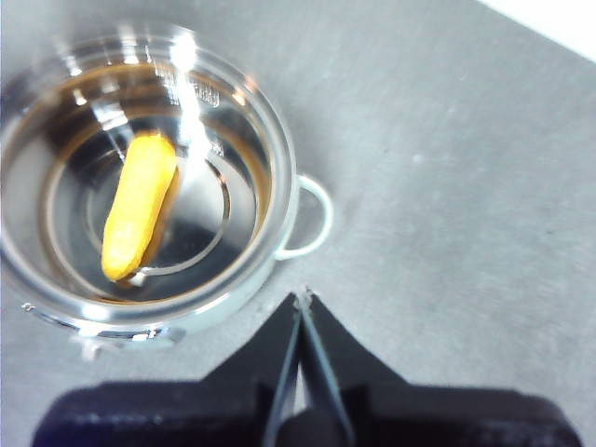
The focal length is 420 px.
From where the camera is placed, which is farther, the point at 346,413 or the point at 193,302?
the point at 193,302

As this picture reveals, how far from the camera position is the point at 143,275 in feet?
1.35

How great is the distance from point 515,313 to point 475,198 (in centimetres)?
14.0

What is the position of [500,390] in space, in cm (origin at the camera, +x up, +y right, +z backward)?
(-2.4, 2.7, -5.9)

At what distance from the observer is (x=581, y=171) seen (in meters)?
0.55

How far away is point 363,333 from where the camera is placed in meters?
0.45

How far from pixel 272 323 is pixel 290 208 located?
0.22m

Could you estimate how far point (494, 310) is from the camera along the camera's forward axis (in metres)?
0.48

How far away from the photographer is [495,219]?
509mm

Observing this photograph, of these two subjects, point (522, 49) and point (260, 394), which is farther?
point (522, 49)

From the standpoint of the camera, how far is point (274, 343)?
94 mm

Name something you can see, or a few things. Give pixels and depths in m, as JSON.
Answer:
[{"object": "yellow corn", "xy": [139, 205], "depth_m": 0.354}]

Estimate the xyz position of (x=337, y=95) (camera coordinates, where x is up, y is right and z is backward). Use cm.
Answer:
(15.7, 4.0, -52.1)

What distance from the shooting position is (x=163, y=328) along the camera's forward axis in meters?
0.30

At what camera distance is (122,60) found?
351 mm

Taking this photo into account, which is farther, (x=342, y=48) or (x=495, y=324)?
(x=342, y=48)

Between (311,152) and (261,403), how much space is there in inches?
17.54

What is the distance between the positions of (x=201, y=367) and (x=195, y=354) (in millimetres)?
14
